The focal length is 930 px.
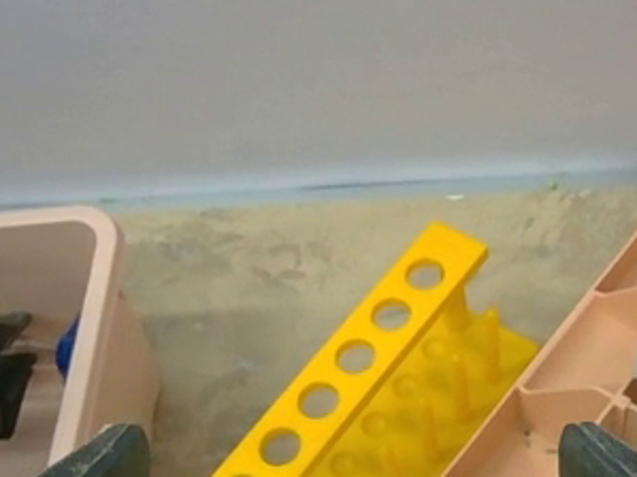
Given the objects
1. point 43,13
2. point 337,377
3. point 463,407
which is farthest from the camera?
point 43,13

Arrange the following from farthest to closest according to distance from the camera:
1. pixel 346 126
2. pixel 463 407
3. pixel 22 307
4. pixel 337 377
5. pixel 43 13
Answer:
pixel 346 126
pixel 43 13
pixel 22 307
pixel 463 407
pixel 337 377

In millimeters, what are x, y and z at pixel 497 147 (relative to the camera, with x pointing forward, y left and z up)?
(673, -130, 64)

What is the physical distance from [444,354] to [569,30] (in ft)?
0.716

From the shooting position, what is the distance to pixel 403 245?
25.59 inches

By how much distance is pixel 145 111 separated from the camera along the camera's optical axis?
2.250 feet

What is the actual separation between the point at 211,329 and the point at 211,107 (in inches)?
6.21

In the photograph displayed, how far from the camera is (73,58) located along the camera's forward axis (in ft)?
2.142

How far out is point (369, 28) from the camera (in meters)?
0.606

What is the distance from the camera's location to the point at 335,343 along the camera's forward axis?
1.635 ft

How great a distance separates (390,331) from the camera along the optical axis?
495 mm

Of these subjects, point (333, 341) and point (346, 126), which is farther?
point (346, 126)

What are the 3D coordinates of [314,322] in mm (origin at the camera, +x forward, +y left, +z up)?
(624, 2, -58)

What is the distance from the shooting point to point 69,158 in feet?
2.402

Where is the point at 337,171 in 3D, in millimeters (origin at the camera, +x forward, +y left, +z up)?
(710, -16, 49)

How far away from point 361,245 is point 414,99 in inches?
4.23

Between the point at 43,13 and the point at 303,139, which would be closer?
the point at 43,13

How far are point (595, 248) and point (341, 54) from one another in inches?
8.33

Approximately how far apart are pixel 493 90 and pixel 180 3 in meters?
0.212

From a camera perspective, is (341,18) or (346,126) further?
(346,126)

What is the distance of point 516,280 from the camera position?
24.16 inches

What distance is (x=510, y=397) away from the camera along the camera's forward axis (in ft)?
1.681

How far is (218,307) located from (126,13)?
0.201 meters
